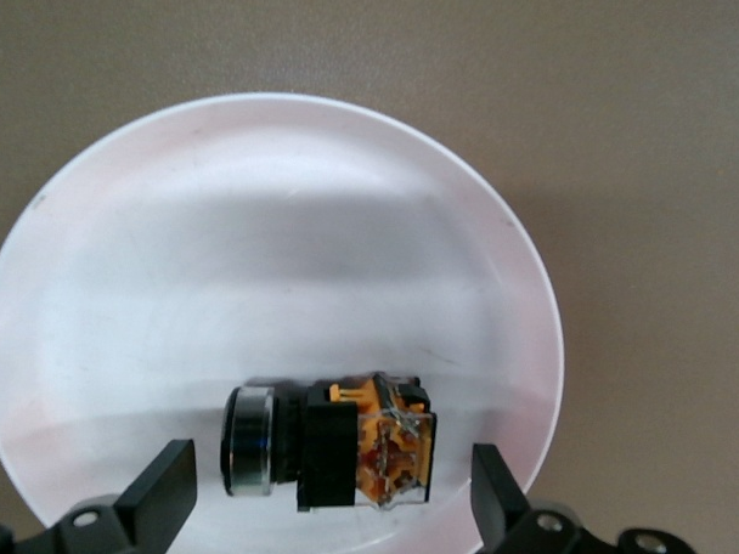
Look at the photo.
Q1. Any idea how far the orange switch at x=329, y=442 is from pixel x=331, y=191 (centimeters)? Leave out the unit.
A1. 7.8

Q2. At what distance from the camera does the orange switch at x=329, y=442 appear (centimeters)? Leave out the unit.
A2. 14.3

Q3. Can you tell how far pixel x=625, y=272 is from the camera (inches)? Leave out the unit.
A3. 6.6

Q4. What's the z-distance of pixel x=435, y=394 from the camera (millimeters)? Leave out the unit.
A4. 170

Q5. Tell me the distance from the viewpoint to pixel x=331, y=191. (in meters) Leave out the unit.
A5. 0.150

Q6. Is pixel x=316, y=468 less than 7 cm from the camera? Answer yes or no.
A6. no

